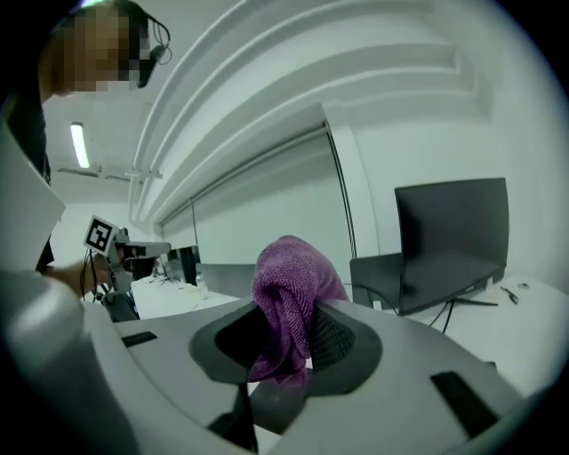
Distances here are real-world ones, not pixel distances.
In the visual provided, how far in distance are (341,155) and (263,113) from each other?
65.8 cm

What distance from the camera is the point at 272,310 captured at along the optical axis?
80mm

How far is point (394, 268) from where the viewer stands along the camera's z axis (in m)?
0.427

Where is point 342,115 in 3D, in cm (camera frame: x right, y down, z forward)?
(27.5, -55.9, 53.1)

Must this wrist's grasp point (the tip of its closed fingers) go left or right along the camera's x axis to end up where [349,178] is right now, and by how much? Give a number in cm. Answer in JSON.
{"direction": "right", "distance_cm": 28.2}

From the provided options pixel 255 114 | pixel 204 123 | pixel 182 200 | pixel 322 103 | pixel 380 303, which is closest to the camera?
pixel 380 303

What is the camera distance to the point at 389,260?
434 millimetres

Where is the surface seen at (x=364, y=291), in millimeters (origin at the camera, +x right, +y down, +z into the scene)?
(316, 271, 482)

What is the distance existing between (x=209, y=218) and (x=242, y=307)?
5.122ft

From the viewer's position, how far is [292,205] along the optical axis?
914 mm

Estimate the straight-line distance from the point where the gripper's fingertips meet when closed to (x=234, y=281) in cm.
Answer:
85.6

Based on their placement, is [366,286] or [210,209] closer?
[366,286]

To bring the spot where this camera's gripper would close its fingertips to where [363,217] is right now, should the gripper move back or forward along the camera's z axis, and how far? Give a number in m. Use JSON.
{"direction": "forward", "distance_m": 0.424}

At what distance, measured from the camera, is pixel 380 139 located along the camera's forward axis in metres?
0.488

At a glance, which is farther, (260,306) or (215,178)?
(215,178)

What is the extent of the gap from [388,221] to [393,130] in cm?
43.9

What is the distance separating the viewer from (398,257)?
1.371ft

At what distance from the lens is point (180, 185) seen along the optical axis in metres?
1.325

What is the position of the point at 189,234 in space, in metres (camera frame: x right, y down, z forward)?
(-1.368, 0.106, 1.640)

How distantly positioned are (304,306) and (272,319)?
2.5cm

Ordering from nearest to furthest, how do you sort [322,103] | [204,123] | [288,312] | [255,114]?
1. [288,312]
2. [322,103]
3. [255,114]
4. [204,123]

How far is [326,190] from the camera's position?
805mm

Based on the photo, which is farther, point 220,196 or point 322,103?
point 220,196

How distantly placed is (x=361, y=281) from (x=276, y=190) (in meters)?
0.788

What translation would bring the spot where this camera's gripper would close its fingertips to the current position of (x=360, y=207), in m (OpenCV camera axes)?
(0.319, -0.135, 0.427)

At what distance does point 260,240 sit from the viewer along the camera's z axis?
1056 mm

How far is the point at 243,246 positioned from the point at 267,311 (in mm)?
1140
